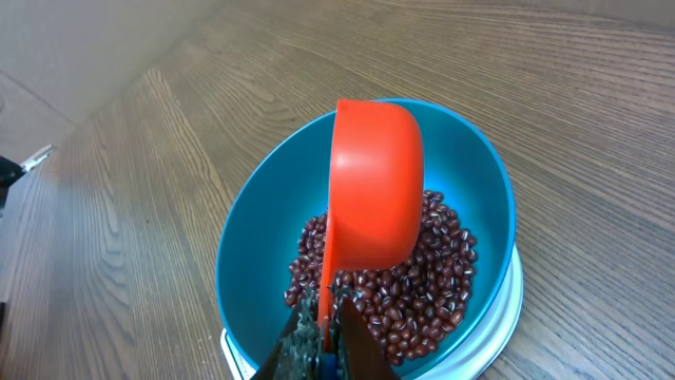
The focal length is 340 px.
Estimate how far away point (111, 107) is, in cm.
75.5
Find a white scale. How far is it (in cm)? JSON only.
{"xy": [475, 355], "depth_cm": 18.8}
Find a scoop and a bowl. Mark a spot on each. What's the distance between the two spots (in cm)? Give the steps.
Scoop: pixel (375, 177), depth: about 10.0 cm
Bowl: pixel (282, 196), depth: about 24.8 cm
Difference in the image plane: about 5.1 cm
Depth difference = 24.8 - 10.0 = 14.8 cm
Total distance = sqrt(difference in the image plane^2 + depth difference^2) = sqrt(5.1^2 + 14.8^2) = 15.7 cm
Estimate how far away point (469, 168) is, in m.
0.193
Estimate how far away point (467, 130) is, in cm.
17.7
